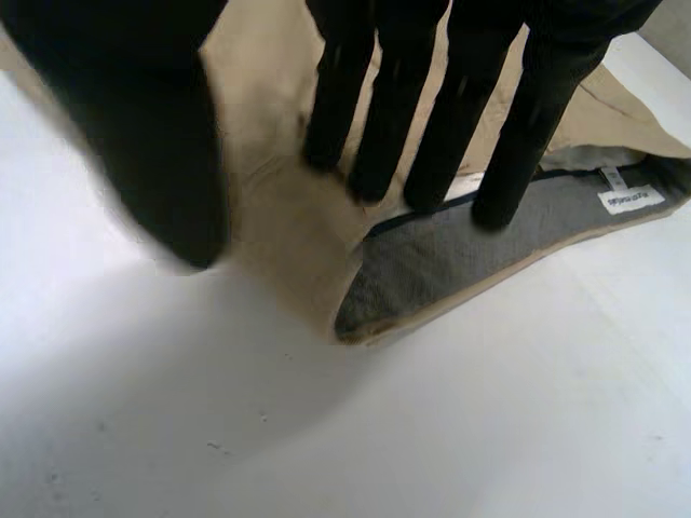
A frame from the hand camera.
Looking through the camera, the surface at x=663, y=277 is about 10 inches away.
For the surface at x=117, y=227 versus the surface at x=644, y=235, the deeper object is the surface at x=644, y=235.
The camera sees the surface at x=588, y=496 at a depth of 6 inches.
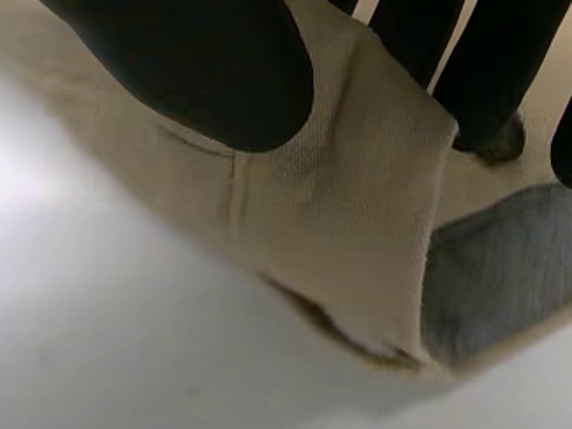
Looking through the camera, the surface at x=442, y=283 is about 7 inches away.
The camera sees the surface at x=173, y=183 at a depth of 7 inches.
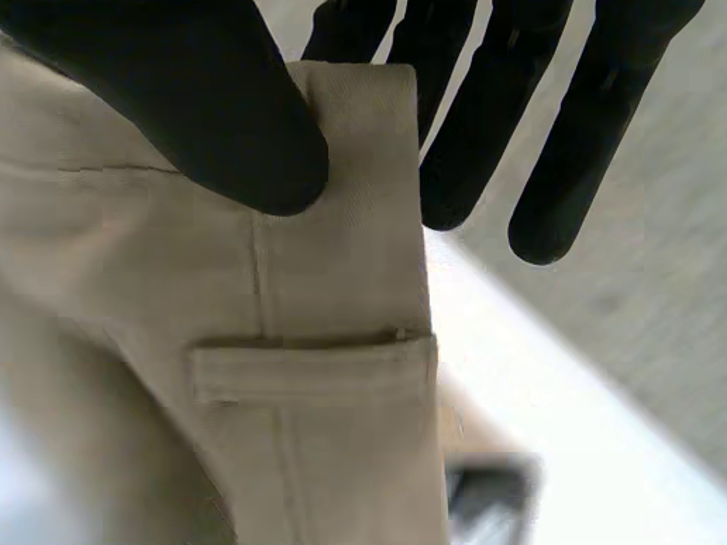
Looking through the camera, the surface at x=443, y=237 is about 28 inches away.
The camera sees the surface at x=555, y=196 at a depth of 5 inches.
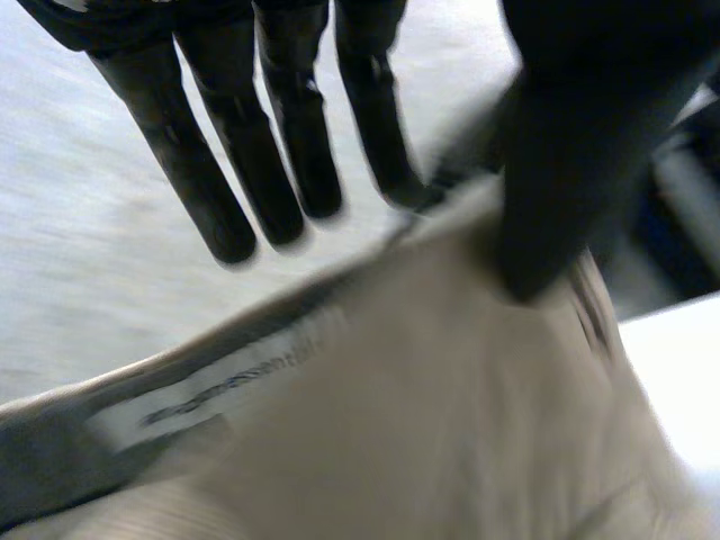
Looking through the camera, the surface at x=25, y=279 is about 21 inches away.
The camera sees the surface at x=134, y=177 at a depth of 27 inches.
